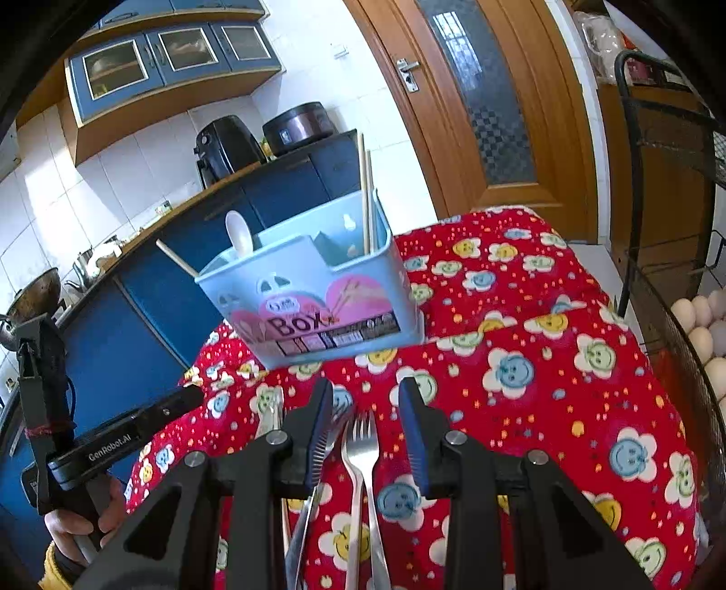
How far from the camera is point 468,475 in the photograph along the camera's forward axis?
0.06 meters

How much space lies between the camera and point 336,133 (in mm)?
1168

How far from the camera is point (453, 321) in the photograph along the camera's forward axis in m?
0.27

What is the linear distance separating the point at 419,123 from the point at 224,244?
1009 mm

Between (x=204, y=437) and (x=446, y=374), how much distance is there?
26.4cm

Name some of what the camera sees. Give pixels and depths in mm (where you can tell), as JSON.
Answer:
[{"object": "fork", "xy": [361, 436], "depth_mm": 192}, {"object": "black wire rack", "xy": [635, 182]}]

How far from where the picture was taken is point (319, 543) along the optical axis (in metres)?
0.14

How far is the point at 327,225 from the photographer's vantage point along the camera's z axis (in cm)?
24.8

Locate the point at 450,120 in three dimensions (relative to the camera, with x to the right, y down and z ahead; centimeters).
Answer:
(39.2, -87.8, 98.8)

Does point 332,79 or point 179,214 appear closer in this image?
point 179,214

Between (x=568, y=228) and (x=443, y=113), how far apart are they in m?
0.81

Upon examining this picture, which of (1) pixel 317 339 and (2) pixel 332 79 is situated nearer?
(1) pixel 317 339

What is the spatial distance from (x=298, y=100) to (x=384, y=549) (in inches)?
67.16

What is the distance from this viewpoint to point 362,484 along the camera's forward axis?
6.48 inches

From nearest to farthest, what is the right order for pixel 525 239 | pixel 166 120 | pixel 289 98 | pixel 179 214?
1. pixel 525 239
2. pixel 179 214
3. pixel 166 120
4. pixel 289 98

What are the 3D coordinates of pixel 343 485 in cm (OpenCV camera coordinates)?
(-1.5, 12.0, 17.0)

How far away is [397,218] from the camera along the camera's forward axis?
4.852 ft

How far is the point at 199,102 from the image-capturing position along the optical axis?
892 millimetres
